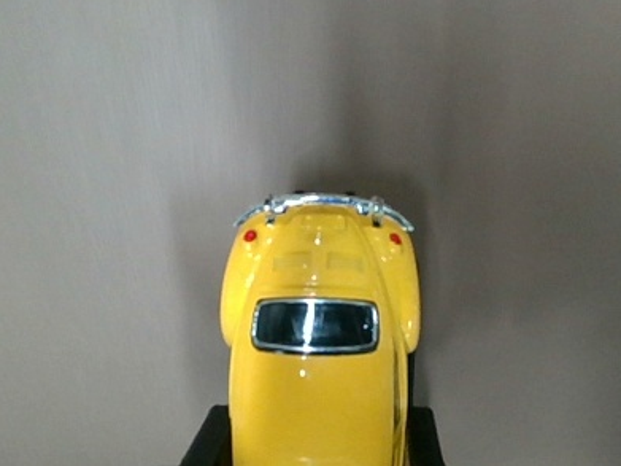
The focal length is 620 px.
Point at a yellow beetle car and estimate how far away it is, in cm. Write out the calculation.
Position in the image: (320, 304)
Endpoints: (231, 388), (407, 388)
Span in the image = 407 - 231 = 176 px
True span ≈ 4.0 cm
Depth = focal length · true span / span in the image = 620 · 4.0 / 176 = 14.1 cm
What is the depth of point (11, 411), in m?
0.192
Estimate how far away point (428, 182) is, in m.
0.185
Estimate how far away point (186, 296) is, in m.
0.188
